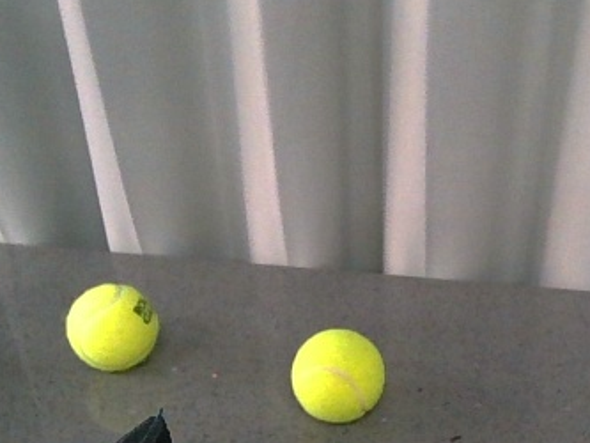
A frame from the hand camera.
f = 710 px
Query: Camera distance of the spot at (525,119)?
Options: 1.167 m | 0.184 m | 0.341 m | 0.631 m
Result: 0.631 m
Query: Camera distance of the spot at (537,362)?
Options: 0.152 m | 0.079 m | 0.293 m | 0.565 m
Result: 0.565 m
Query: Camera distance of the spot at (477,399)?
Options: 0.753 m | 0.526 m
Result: 0.526 m
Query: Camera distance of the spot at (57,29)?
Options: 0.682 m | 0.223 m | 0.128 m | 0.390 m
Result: 0.682 m
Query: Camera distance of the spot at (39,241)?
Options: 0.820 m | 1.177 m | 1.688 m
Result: 0.820 m
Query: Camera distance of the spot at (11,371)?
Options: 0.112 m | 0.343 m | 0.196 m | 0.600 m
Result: 0.600 m
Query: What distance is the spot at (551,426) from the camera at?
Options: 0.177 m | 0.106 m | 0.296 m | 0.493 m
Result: 0.493 m
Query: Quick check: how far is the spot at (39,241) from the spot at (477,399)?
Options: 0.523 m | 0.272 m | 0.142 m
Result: 0.523 m
